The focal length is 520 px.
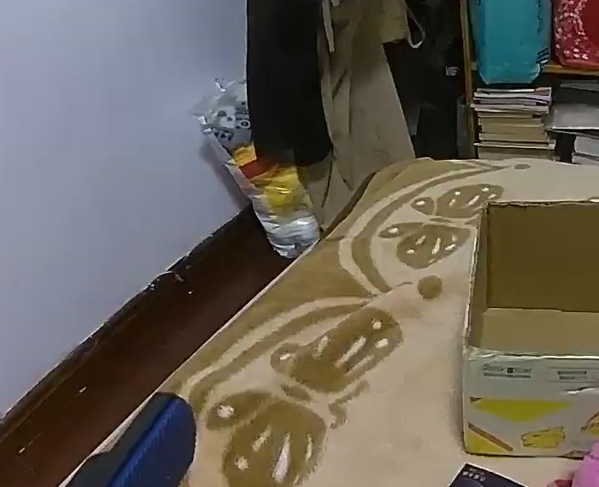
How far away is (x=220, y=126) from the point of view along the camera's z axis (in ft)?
4.031

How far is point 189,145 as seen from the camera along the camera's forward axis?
1.308 metres

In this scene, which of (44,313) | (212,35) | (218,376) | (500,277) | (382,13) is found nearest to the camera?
(500,277)

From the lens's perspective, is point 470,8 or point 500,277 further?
point 470,8

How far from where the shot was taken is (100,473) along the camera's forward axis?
79 mm

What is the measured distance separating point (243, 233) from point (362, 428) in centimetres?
117.8

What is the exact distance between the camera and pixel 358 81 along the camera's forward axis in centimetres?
122.5

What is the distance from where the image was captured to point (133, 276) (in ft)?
4.138

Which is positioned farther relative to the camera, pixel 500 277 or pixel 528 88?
pixel 528 88

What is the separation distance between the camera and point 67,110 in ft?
3.383

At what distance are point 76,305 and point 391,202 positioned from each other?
82.2cm

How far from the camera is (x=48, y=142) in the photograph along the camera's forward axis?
101.1 cm

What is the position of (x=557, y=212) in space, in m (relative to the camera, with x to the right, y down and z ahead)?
(0.183, -0.023, 0.338)

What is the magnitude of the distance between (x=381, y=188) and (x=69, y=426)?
90.2 centimetres

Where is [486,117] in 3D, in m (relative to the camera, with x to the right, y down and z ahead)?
(0.459, -0.319, 1.209)

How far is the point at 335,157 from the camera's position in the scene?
1.308 metres

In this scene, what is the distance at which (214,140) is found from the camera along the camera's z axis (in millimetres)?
1258

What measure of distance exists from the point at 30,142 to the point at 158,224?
0.414 m

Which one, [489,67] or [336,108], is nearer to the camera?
[489,67]

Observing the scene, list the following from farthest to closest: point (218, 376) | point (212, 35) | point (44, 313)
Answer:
point (212, 35), point (44, 313), point (218, 376)

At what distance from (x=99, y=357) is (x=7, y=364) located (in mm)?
244

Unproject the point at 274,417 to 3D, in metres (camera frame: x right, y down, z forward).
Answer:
(-0.023, 0.135, 0.391)

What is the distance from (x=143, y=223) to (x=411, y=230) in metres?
0.842
